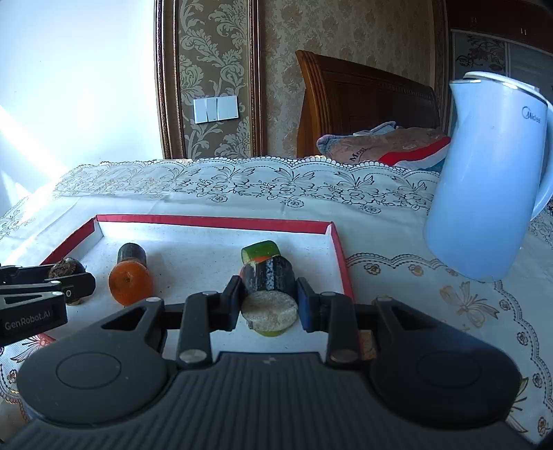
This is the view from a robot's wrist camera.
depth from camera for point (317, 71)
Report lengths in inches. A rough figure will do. Approximately 40 in.
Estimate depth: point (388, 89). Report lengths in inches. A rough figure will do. It's roughly 54 in from the lens.
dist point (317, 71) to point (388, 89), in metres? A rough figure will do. About 0.67 m, straight-line.
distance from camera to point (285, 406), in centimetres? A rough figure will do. Roughly 4 cm.
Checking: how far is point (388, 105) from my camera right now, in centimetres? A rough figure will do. The depth is 139 cm.
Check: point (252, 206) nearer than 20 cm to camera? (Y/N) N
